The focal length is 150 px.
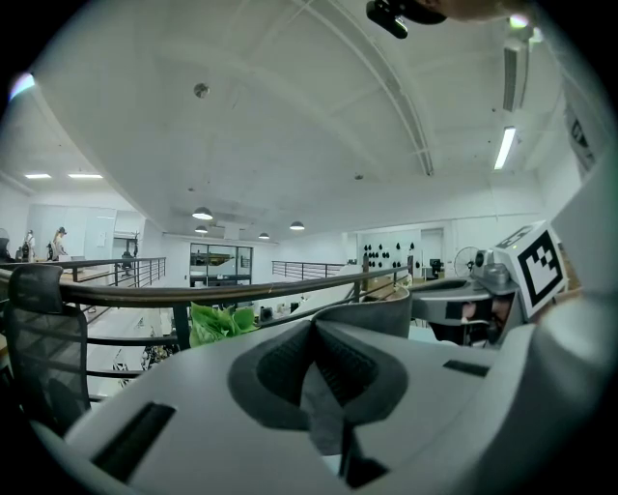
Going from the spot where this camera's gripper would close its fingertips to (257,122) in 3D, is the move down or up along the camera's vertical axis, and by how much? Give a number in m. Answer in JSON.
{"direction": "up", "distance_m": 2.143}

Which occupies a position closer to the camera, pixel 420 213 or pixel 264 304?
pixel 420 213

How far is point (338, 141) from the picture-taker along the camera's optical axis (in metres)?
2.435

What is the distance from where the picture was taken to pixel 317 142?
246.7 cm

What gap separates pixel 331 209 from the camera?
15.832 ft

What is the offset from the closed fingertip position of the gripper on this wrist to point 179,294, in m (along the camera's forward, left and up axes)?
(0.346, 0.534, -0.135)

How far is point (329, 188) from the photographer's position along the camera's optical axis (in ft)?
13.345

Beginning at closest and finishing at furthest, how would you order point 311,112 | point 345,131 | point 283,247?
point 311,112 < point 345,131 < point 283,247

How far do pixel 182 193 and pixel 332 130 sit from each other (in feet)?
14.100

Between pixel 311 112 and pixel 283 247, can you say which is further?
pixel 283 247

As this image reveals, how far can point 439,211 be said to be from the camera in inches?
112.15

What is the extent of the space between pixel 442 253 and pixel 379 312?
255.28 inches

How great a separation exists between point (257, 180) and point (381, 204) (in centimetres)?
346.6

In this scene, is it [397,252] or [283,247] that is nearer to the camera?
[397,252]

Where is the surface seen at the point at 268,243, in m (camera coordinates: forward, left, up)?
(6.521, 1.865, 0.210)

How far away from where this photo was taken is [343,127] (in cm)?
209.9

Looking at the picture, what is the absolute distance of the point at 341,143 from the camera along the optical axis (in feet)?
8.131

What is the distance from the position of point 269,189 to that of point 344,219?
8.121 feet

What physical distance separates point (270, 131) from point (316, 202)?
2945 mm

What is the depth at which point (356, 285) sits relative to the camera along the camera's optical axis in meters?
1.373

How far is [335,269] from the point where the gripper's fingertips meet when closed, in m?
5.287

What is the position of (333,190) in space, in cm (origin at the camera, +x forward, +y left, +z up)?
(422.4, -73.0, 173.0)

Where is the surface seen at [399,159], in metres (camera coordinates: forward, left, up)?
(2.712, -2.048, 2.029)

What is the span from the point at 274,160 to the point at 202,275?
5364mm

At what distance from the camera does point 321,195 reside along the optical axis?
14.655ft

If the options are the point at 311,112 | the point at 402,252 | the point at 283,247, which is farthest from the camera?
the point at 283,247

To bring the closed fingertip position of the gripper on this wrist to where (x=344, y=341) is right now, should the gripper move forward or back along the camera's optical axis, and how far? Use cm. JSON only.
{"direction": "back", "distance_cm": 3.6}
